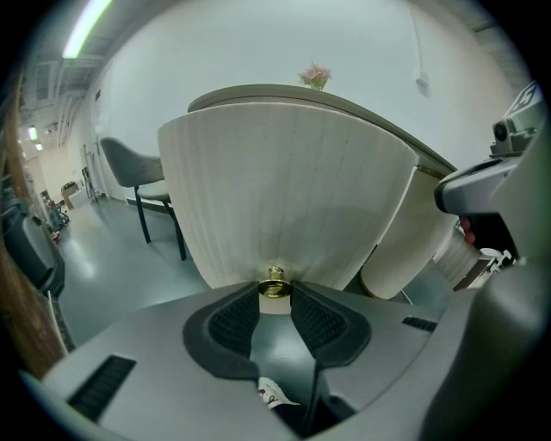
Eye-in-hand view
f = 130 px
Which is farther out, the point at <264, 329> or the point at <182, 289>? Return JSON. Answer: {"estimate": "point at <182, 289>"}
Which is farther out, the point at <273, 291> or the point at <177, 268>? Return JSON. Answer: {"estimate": "point at <177, 268>"}
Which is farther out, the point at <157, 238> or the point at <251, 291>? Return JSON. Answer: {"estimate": "point at <157, 238>"}
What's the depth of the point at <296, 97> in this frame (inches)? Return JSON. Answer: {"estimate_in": 5.3}
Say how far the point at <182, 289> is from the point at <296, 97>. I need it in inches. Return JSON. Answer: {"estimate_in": 38.0}
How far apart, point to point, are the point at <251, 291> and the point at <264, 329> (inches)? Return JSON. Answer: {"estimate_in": 26.9}
